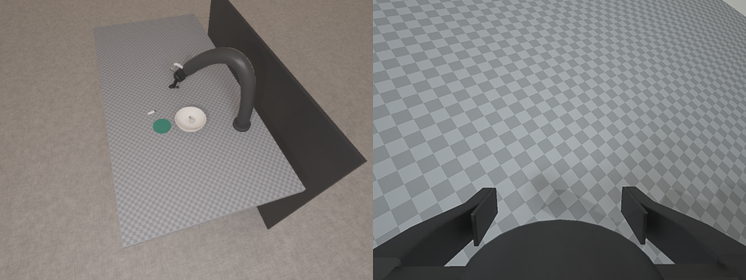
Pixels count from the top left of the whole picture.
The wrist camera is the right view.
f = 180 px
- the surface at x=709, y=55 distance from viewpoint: 35.8 cm
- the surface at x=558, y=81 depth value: 23.0 cm
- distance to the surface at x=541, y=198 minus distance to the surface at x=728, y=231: -2.9 cm
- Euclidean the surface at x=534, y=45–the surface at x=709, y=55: 35.4 cm
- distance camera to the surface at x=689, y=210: 19.0 cm
